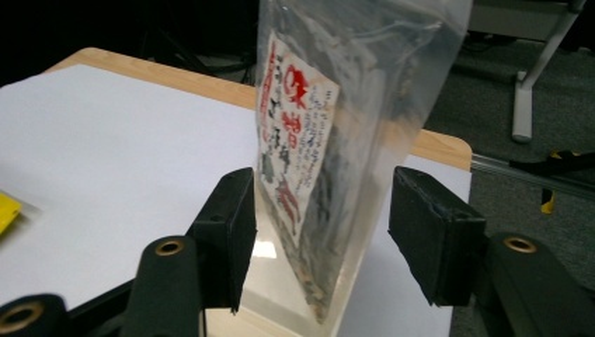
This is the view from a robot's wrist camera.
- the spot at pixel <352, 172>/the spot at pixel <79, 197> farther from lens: The spot at pixel <79, 197>.
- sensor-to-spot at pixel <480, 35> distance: 173 centimetres.
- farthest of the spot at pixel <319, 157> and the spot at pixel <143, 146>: The spot at pixel <143, 146>.
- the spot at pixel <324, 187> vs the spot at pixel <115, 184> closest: The spot at pixel <324, 187>.
